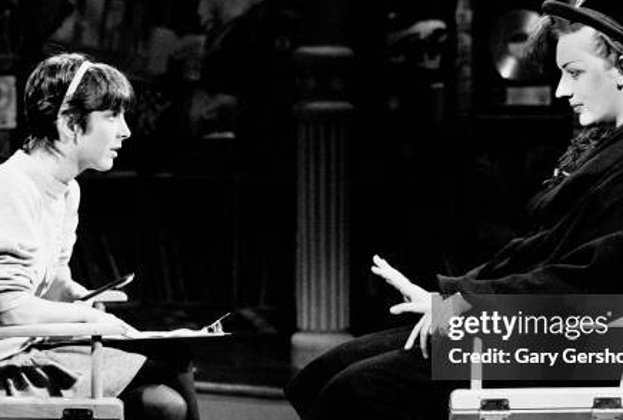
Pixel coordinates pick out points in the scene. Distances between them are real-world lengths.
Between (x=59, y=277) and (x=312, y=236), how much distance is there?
19.8ft

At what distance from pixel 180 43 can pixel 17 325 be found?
953cm

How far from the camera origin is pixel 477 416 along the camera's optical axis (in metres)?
5.92

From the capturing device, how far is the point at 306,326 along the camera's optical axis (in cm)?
1345

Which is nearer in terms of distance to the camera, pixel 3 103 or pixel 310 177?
pixel 310 177

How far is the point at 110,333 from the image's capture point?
6036mm

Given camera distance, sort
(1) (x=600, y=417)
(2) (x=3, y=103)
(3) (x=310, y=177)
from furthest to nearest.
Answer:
1. (2) (x=3, y=103)
2. (3) (x=310, y=177)
3. (1) (x=600, y=417)

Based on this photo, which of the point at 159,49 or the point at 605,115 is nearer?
the point at 605,115

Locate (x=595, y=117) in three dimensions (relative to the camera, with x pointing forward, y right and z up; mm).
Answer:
(6493, 685, 223)

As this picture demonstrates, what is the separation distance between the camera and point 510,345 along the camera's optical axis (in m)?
6.26

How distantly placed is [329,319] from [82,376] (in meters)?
6.64

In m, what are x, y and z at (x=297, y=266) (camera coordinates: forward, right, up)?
(13.53, -0.07, -0.28)

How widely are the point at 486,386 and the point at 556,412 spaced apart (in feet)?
1.57

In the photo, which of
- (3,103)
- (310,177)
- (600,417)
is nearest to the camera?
(600,417)

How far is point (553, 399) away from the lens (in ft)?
19.7

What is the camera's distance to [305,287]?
13.4 m

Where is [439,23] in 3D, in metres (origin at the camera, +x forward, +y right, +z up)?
(14.05, 0.67, 0.97)

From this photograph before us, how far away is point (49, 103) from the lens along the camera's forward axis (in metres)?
6.73

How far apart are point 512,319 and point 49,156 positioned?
4.35 feet

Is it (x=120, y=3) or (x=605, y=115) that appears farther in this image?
(x=120, y=3)

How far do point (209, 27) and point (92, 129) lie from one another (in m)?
8.78

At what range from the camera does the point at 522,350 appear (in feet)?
20.6

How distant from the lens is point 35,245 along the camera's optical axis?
21.1ft
